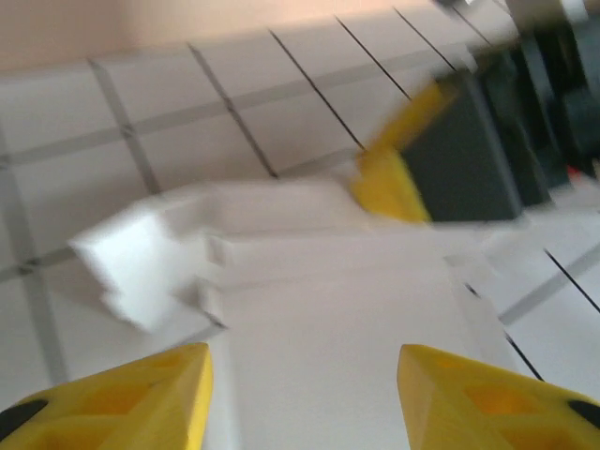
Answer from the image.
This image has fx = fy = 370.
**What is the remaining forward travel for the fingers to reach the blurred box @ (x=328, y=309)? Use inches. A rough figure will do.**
6 in or so.

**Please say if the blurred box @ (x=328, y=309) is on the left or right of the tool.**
Hmm, right.

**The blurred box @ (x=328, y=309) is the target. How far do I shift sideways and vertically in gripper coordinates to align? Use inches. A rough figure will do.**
Move the gripper 1 in to the right and 4 in down.

